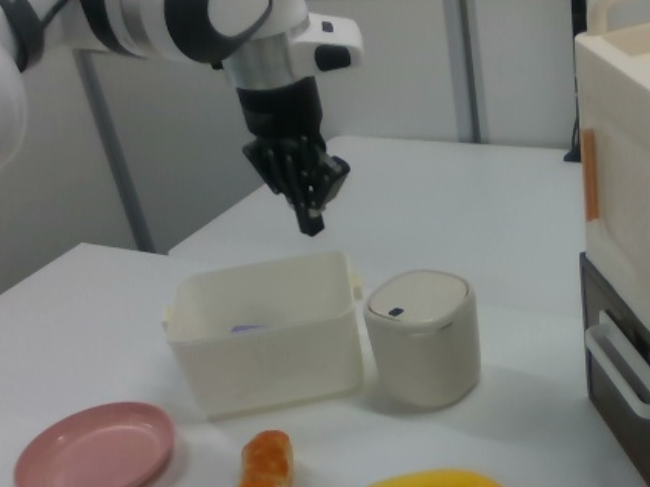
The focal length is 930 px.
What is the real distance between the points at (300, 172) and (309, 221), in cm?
6.4
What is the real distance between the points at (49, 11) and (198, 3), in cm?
12.7
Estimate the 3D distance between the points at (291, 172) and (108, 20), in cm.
23.5
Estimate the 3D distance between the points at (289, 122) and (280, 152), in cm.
6.0
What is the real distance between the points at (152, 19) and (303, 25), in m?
0.16
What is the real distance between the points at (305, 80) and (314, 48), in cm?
4.6
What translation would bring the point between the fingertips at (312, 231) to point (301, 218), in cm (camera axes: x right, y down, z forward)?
-0.9, -1.1, -1.5
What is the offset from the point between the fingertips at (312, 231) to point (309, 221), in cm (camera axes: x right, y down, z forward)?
0.0, -0.7, -2.3
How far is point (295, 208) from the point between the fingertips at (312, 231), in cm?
3.5
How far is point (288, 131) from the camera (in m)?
0.88
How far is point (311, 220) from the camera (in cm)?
97.4
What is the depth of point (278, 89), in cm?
87.4
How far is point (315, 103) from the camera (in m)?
0.89
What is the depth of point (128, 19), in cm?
73.0
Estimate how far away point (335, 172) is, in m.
0.90
